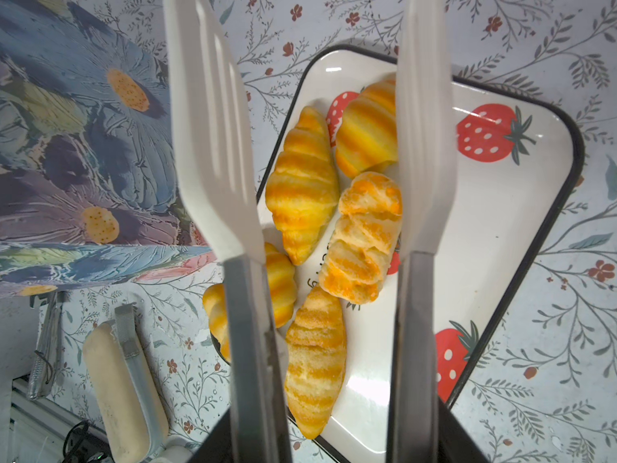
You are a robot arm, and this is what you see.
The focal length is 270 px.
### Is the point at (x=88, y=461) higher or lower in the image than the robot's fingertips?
Lower.

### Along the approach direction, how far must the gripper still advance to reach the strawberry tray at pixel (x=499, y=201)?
15.9 centimetres.

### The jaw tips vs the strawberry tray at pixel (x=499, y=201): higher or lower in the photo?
Lower.

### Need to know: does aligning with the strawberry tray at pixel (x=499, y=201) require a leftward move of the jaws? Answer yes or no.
No.

